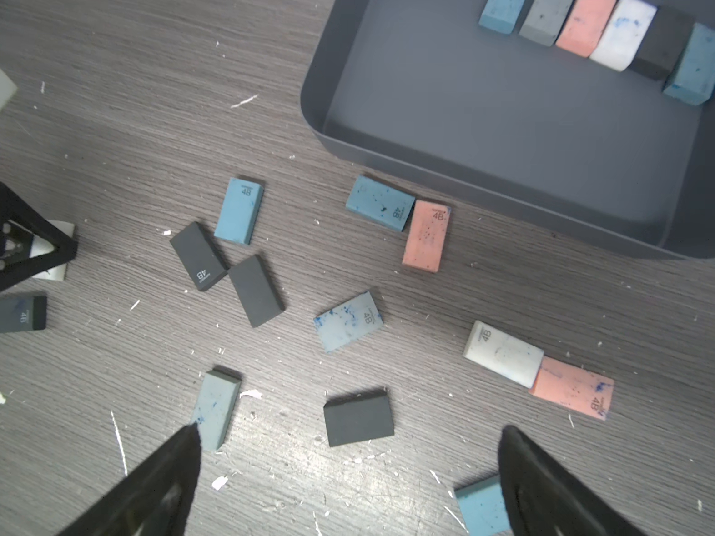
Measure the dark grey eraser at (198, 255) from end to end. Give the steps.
Real size ≈ 4.7 cm
Edges: (183, 229), (215, 282)
Size in the image = √((215 - 183)² + (282 - 229)²) = 62 px
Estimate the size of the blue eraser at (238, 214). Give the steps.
Real size ≈ 4.4 cm
Edges: (231, 241), (247, 181)
Size in the image = √((247 - 231)² + (241 - 181)²) = 62 px
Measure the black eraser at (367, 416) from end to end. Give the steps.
Real size ≈ 4.5 cm
Edges: (325, 424), (391, 412)
Size in the image = √((391 - 325)² + (424 - 412)²) = 67 px
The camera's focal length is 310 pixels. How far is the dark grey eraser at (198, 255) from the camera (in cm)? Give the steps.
Depth = focal length · real size / size in the image = 310 · 4.7 / 62 = 23.5 cm
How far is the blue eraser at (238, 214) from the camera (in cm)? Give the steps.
Depth = focal length · real size / size in the image = 310 · 4.4 / 62 = 22.0 cm
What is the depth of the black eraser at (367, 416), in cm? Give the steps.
Depth = focal length · real size / size in the image = 310 · 4.5 / 67 = 20.8 cm
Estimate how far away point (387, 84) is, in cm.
23.7
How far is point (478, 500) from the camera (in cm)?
19.2
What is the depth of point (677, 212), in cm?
20.5
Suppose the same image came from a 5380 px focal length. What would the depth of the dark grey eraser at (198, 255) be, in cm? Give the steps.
Depth = focal length · real size / size in the image = 5380 · 4.7 / 62 = 407.8 cm
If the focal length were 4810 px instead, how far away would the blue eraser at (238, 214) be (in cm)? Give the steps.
Depth = focal length · real size / size in the image = 4810 · 4.4 / 62 = 341.4 cm
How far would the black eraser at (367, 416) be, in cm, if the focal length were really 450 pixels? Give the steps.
Depth = focal length · real size / size in the image = 450 · 4.5 / 67 = 30.2 cm
